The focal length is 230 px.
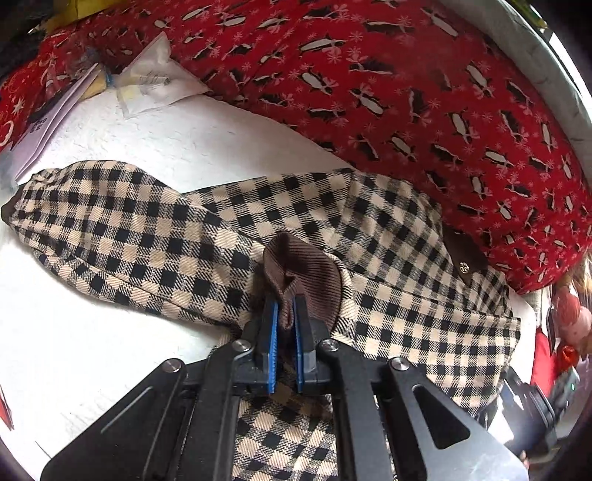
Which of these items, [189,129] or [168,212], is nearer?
[168,212]

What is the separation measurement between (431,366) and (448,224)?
0.727 feet

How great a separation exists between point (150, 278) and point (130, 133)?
0.662ft

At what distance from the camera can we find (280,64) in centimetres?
20.5

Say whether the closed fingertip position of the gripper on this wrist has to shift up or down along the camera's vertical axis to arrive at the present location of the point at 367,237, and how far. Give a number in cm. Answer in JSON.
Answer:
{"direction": "up", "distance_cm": 4.2}

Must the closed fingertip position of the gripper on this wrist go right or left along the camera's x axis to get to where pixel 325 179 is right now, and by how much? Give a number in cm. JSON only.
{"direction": "right", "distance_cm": 3.5}

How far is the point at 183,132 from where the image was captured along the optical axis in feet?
0.76

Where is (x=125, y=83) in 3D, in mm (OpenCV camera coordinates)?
(-281, -281, 241)

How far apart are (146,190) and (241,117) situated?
16.6 centimetres

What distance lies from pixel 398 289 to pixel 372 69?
0.755ft

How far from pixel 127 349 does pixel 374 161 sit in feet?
1.07

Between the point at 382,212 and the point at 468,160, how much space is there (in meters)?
0.15

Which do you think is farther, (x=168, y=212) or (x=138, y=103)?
(x=138, y=103)

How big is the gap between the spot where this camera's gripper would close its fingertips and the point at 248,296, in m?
0.04

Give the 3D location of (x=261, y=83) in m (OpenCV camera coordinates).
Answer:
(-0.034, -0.202, 0.231)

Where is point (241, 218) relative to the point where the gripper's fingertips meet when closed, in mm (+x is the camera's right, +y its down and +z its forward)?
(-41, -59, 67)

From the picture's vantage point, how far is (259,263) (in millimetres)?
158

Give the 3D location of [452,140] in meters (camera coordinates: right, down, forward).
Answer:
(0.194, -0.124, 0.196)

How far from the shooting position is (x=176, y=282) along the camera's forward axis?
0.16m

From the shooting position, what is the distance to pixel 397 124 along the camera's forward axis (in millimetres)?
214

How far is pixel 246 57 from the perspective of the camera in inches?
8.06

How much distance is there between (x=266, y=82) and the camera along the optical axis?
228 mm

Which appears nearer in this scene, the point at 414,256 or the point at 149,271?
the point at 149,271

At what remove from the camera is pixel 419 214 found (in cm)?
21.2

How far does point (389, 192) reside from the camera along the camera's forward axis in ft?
0.69
